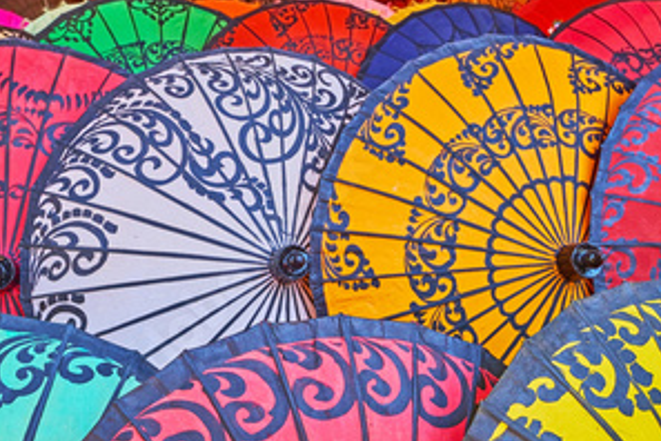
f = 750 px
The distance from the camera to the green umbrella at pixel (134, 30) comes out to 2068 mm.
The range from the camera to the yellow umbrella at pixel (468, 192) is 1202 mm.
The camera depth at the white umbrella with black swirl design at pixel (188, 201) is 1191 mm.
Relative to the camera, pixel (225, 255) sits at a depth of 1192 mm.
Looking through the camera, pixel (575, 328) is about 863 mm away.
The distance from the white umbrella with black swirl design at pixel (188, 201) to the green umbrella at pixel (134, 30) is 1068 mm.
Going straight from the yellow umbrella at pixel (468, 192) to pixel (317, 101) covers 327 mm.
